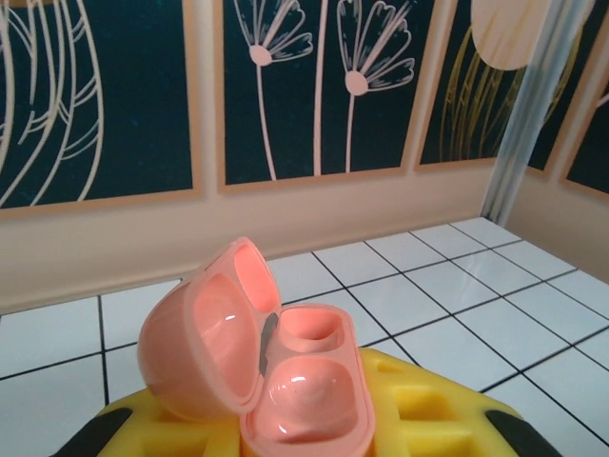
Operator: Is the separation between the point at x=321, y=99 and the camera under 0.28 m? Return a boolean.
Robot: false
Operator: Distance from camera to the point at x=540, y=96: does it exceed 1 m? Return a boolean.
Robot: false
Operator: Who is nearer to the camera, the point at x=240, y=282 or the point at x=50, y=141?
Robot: point at x=240, y=282
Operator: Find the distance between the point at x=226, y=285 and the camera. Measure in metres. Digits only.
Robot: 0.076
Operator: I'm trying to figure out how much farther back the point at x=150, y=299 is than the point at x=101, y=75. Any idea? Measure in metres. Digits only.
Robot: 0.071
